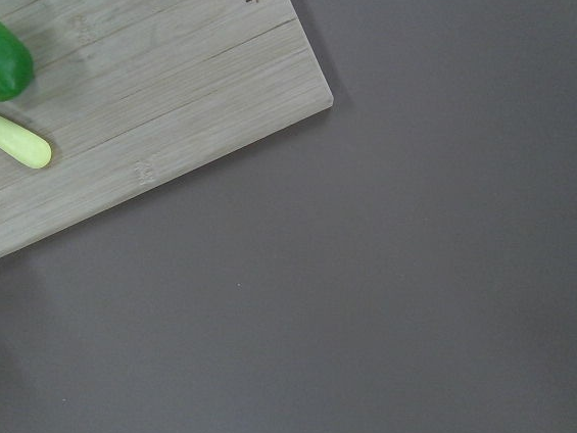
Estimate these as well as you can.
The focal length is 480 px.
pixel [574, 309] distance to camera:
33.9 cm.
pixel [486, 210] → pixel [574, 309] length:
9.5 cm.
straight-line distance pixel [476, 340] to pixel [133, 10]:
33.3 cm.
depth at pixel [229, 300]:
34.5 cm.
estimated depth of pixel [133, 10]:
32.3 cm.
